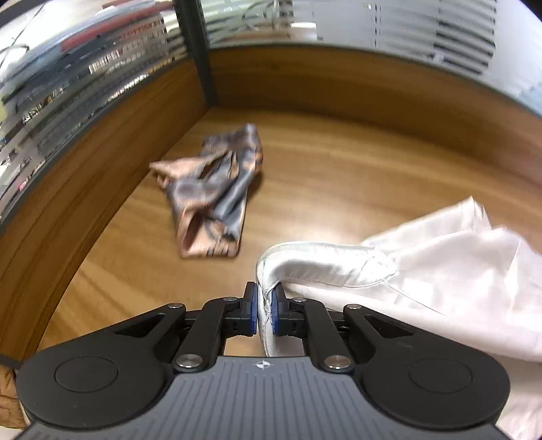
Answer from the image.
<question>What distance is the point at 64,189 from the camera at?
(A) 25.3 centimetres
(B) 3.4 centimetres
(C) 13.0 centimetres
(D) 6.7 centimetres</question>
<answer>A</answer>
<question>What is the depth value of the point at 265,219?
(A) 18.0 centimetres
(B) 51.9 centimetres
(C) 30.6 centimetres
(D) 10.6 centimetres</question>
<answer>C</answer>
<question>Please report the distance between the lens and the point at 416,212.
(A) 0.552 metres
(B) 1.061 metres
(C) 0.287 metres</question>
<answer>C</answer>
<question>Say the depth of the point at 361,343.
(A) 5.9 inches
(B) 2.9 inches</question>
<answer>B</answer>
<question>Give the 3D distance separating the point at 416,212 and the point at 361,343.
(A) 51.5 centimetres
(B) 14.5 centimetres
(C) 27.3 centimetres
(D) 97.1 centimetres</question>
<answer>C</answer>
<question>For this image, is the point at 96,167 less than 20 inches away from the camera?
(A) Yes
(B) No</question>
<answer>A</answer>
